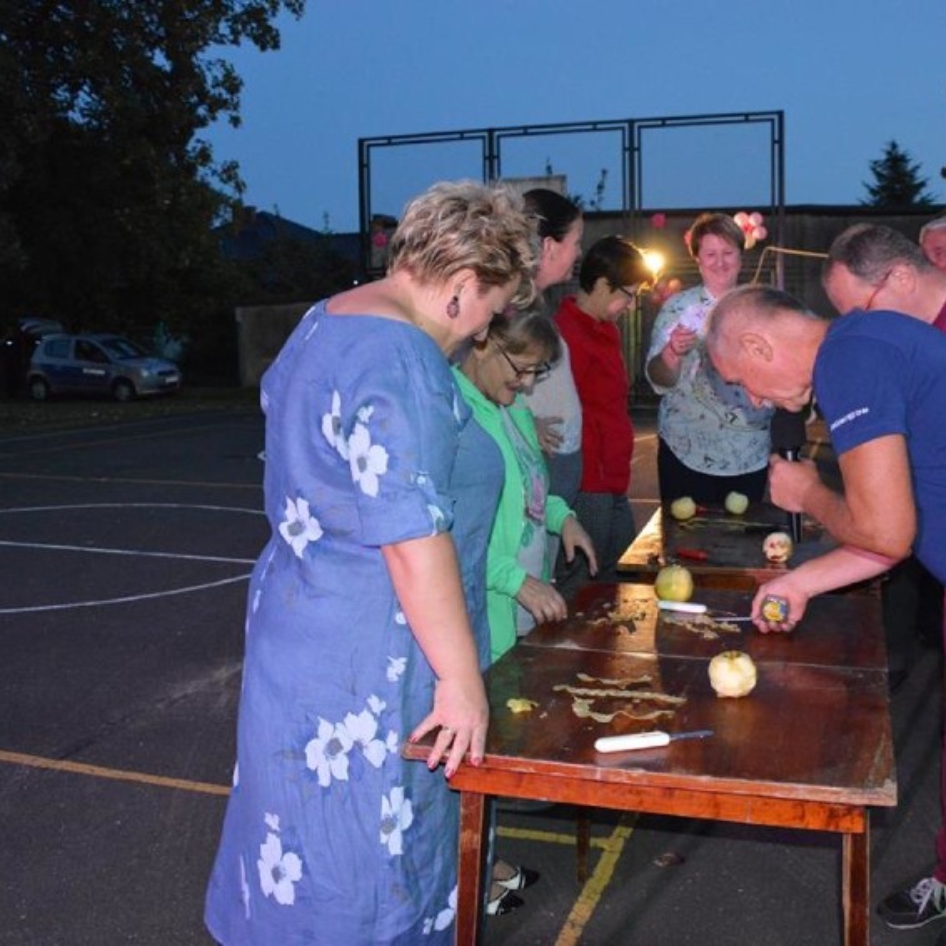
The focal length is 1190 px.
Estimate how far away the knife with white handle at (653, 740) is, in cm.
219.3
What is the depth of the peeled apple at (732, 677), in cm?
249.4
